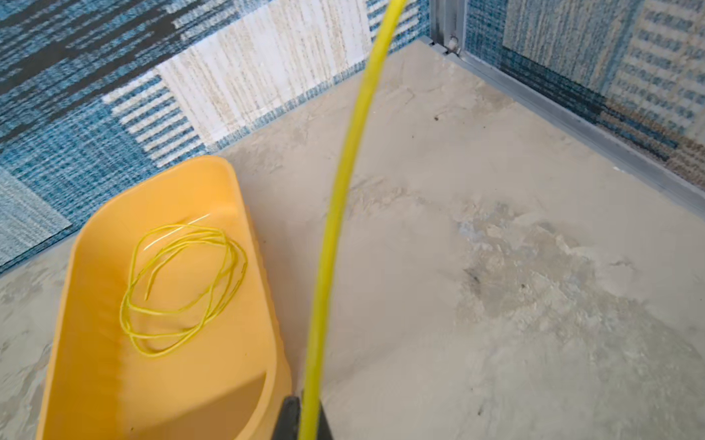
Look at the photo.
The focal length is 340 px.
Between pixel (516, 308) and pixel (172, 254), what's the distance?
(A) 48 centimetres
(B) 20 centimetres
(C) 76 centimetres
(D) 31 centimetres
D

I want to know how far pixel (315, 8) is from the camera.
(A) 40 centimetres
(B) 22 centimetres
A

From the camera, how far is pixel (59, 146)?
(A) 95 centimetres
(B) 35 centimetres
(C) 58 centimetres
B

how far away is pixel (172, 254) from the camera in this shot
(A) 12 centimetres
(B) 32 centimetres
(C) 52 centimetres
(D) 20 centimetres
B

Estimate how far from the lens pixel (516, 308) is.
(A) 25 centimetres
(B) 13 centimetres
A

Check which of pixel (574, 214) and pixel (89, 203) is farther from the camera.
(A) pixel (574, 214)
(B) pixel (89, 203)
B

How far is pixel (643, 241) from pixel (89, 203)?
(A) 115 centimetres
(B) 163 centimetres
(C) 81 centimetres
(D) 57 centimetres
D

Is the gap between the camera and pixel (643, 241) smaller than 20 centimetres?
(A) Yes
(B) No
B

